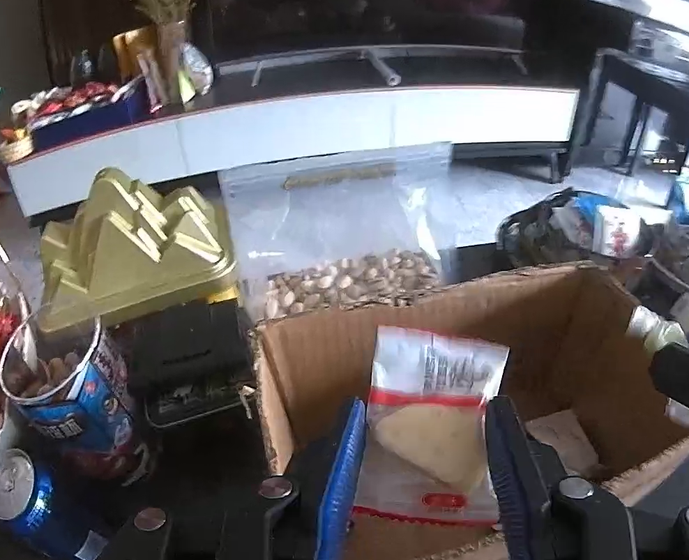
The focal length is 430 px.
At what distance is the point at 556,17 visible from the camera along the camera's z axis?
49.84 inches

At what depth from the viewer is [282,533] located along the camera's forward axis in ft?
0.229

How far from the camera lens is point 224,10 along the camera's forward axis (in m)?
1.182

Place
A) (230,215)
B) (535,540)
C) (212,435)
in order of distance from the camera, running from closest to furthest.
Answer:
(535,540), (212,435), (230,215)

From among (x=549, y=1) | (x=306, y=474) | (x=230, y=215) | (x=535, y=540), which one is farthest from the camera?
(x=549, y=1)

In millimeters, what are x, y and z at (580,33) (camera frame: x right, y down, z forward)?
(796, -910, 1181)

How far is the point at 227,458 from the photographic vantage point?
33.1 cm

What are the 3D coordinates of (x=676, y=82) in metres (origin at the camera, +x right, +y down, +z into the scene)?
(1.292, -0.844, 1.213)

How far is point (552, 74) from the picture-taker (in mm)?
1340

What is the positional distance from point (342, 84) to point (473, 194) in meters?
0.578

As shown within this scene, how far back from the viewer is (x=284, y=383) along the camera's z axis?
0.265 meters

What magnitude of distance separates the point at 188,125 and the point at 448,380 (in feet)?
4.030

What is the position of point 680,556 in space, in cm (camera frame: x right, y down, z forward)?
(5.6, 4.9, 4.5)

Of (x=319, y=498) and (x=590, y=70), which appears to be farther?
(x=590, y=70)

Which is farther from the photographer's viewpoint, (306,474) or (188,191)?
(188,191)

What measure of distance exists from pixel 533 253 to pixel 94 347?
0.452m

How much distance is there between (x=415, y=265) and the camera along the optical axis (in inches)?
17.03

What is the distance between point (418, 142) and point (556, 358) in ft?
3.661

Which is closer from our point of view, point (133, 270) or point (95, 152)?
point (133, 270)

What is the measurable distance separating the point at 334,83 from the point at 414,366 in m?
1.256

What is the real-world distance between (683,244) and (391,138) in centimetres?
99.1

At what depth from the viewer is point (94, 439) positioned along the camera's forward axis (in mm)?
260

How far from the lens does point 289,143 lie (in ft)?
4.079
